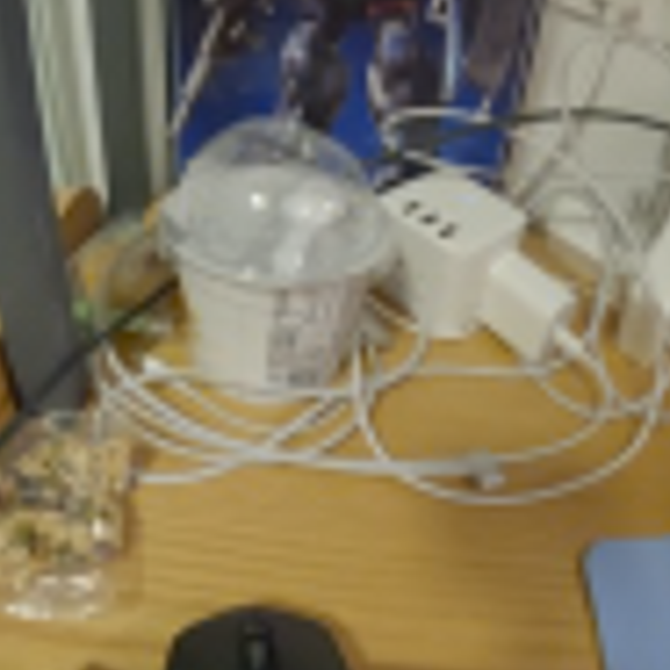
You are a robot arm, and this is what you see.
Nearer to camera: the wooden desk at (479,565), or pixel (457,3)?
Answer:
the wooden desk at (479,565)
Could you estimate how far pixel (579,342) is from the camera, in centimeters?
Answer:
31.2 centimeters
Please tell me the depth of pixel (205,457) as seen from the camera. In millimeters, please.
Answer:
255 millimeters
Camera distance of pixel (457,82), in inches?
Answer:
12.5 inches
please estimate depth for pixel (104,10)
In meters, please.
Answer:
0.306 meters
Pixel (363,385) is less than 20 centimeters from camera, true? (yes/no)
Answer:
no
